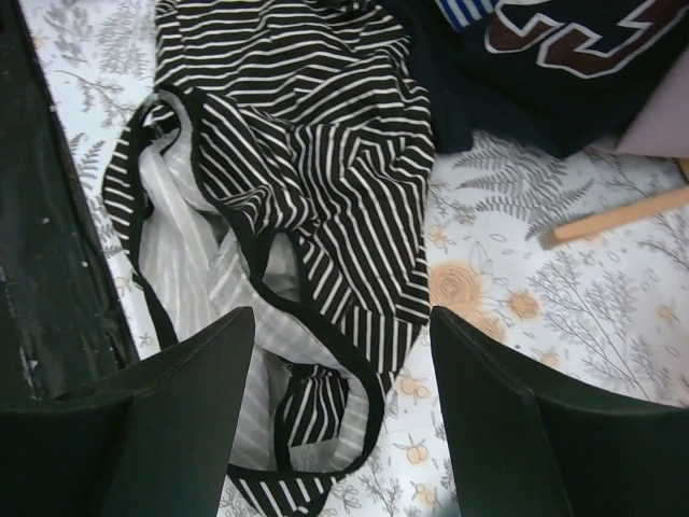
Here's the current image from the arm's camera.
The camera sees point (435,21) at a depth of twelve inches.
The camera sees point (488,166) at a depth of thirteen inches.
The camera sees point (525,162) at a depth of thirteen inches.
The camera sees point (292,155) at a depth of twelve inches.
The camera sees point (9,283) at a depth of thirteen inches.
